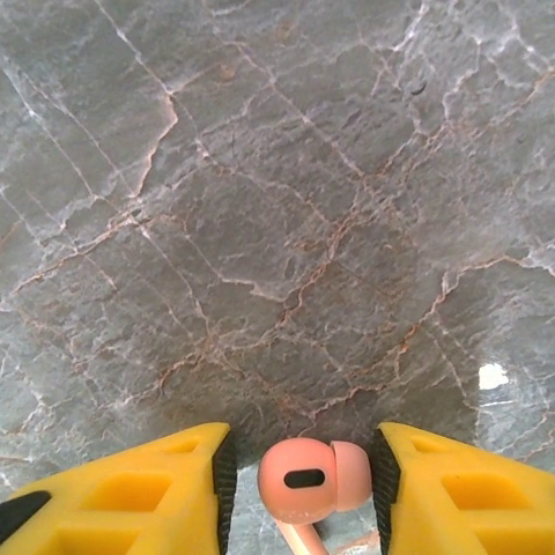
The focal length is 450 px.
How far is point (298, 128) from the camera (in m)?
0.078
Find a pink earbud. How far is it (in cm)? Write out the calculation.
Pixel: (311, 479)
Edge pixels: (261, 496), (368, 496)
Apparent size = 368 - 261 = 107 px
Physical size ≈ 2.1 cm
Depth = focal length · physical size / apparent size = 450 · 2.1 / 107 = 8.8 cm
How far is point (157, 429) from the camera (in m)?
0.095
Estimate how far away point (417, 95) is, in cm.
7.5
